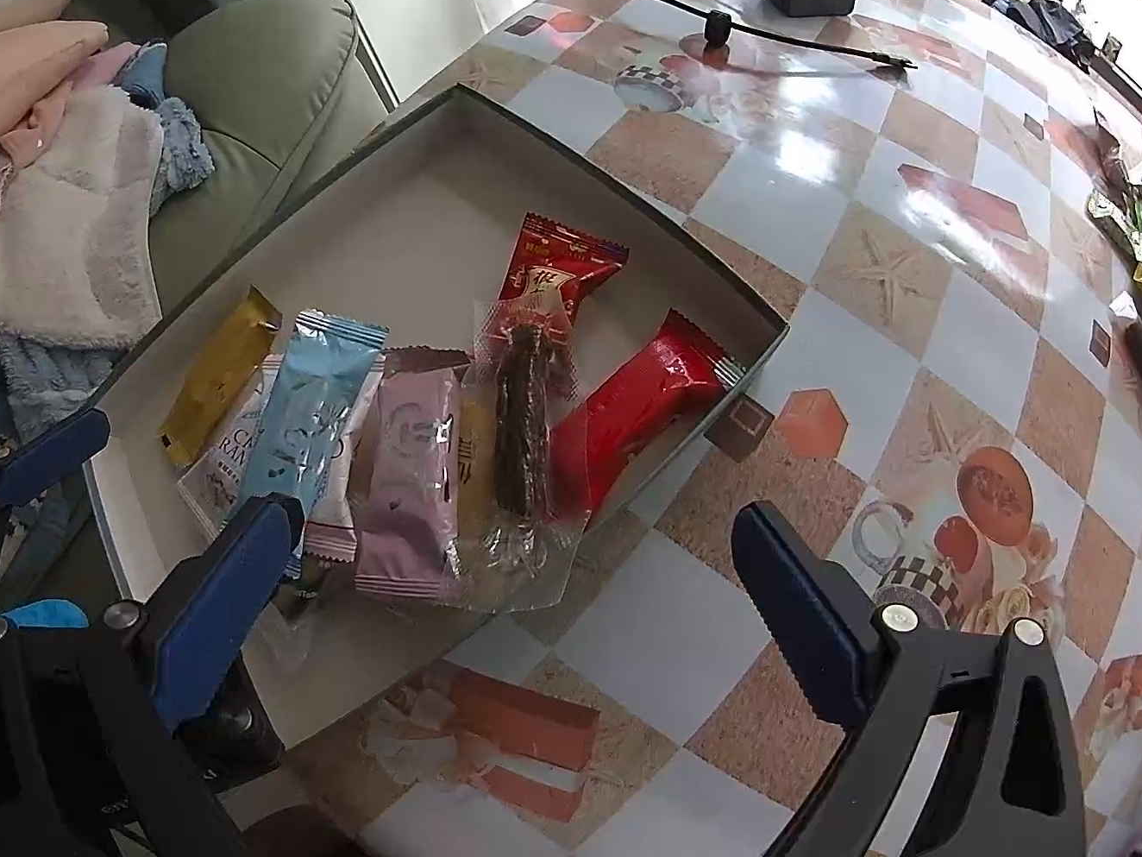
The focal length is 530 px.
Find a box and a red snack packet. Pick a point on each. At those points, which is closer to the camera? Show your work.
Box: at (404, 240), depth ~ 26.3 cm
Red snack packet: at (552, 255), depth ~ 22.4 cm
Depths: 22.4 < 26.3
Closer to the camera: red snack packet
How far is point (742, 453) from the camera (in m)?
0.191
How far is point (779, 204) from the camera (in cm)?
23.0
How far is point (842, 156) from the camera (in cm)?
23.4
